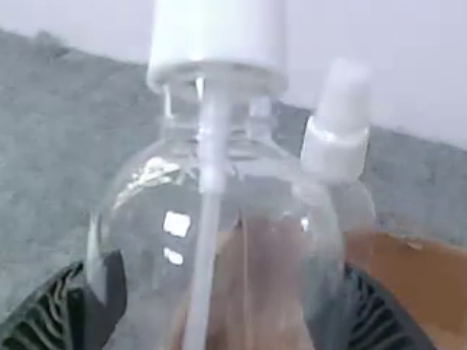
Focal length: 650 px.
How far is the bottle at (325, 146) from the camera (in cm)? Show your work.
Physical size ≈ 2.2 cm
Endpoints: (302, 148), (365, 145)
Size in pixels = sqrt((365 - 302)^2 + (148 - 145)^2) = 63 px
Depth = focal length * physical size / size in pixels = 650 * 2.2 / 63 = 22.7 cm
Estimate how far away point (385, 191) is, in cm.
39.6
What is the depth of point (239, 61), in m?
0.093
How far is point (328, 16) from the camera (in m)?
0.435
